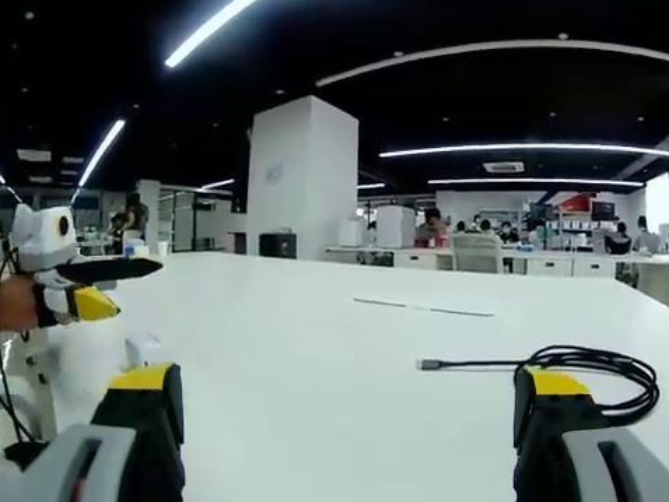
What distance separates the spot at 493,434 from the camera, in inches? 6
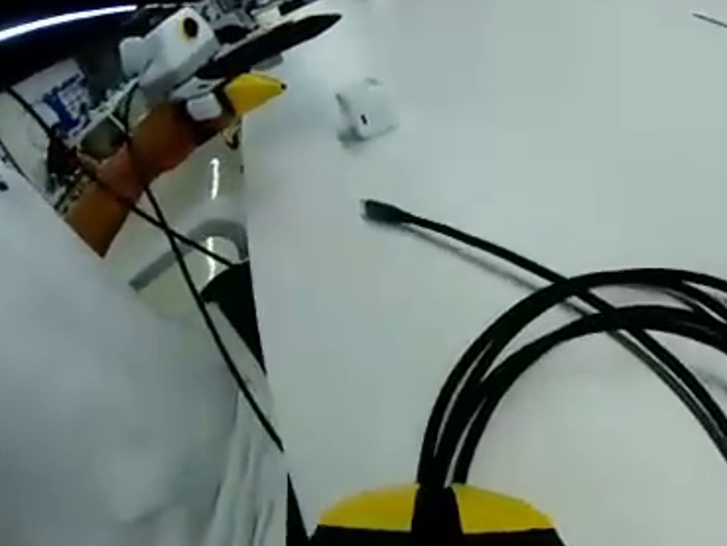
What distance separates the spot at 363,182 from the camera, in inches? 11
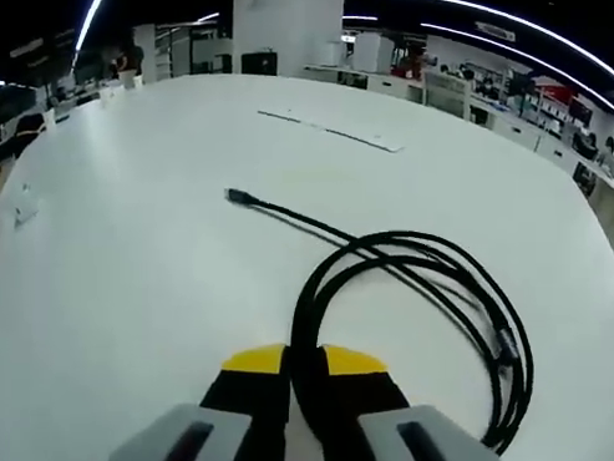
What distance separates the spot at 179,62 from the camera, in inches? 196
